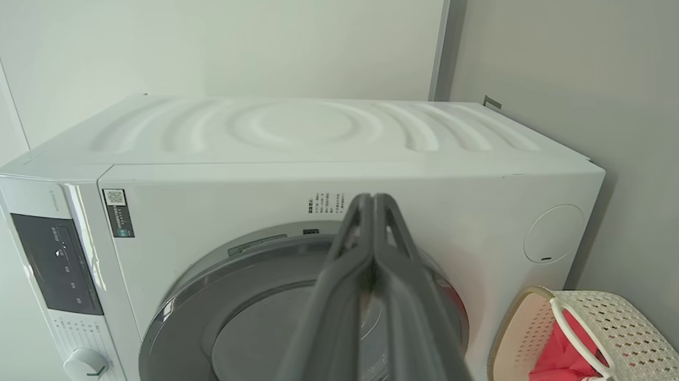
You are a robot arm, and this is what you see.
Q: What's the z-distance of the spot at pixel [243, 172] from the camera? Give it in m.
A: 0.466 m.
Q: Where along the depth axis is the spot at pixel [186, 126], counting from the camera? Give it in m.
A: 0.633 m.
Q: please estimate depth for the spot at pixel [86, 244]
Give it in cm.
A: 47.7 cm.
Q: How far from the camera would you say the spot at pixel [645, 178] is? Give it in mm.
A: 472 mm.
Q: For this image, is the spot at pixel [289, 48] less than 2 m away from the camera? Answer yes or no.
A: Yes.
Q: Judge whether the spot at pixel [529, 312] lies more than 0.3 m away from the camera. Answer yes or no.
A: Yes.
